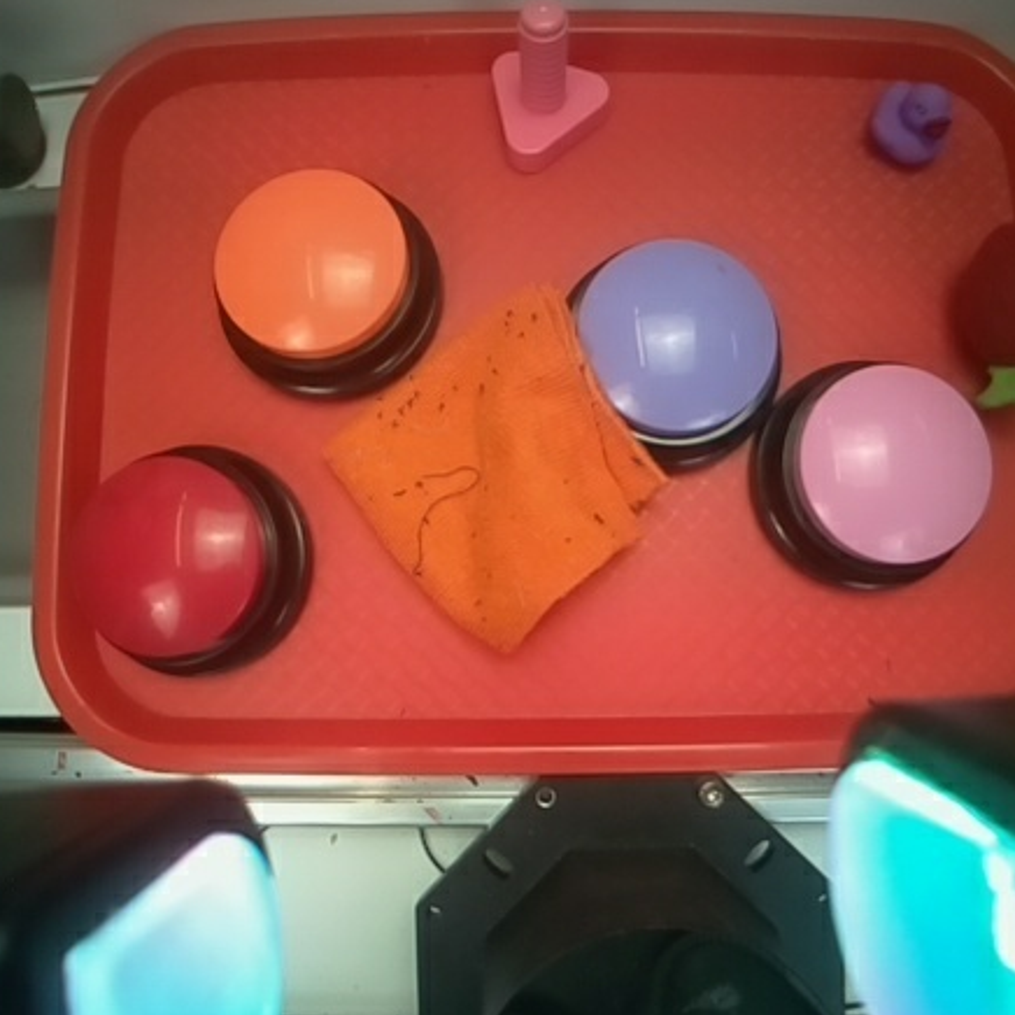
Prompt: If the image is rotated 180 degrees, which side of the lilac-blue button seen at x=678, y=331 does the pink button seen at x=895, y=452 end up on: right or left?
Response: left

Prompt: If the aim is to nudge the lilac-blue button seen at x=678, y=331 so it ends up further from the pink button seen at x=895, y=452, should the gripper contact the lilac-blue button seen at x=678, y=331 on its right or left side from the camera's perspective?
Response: right

